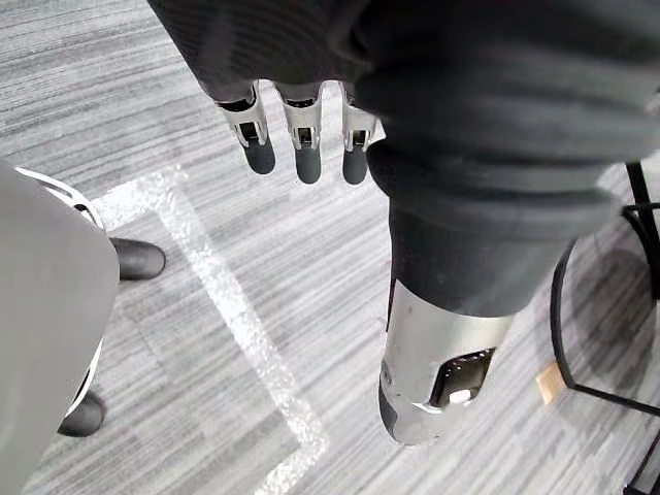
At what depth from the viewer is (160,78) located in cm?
54.0

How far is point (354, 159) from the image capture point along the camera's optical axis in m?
0.176

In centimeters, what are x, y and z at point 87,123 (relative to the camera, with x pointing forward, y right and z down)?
(49.7, -40.1, -21.2)

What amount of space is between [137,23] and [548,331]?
51.00 inches

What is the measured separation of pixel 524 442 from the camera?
0.964m

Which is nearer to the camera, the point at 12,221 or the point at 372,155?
the point at 372,155

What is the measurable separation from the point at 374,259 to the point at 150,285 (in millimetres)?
450

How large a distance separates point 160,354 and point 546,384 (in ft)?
3.639

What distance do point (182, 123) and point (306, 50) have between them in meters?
0.580

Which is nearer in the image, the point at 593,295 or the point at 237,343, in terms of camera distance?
the point at 237,343

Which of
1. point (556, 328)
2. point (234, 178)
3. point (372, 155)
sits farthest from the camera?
point (556, 328)

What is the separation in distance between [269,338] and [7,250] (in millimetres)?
539

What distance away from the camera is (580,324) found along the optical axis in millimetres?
1089

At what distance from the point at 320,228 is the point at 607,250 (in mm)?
1154

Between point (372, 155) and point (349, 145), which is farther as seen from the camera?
point (349, 145)

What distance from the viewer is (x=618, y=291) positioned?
1.199 m

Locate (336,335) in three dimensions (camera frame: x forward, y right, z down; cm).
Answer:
(68.1, -0.5, 17.3)

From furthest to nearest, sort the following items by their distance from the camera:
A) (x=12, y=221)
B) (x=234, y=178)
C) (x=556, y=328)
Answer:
(x=556, y=328), (x=234, y=178), (x=12, y=221)

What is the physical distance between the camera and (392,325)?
92 millimetres

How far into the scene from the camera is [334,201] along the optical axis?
683 mm

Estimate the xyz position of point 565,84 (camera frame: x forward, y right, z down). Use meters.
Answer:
(0.045, 0.033, -0.025)

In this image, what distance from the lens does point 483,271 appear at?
6.7cm

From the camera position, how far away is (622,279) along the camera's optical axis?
1.210m
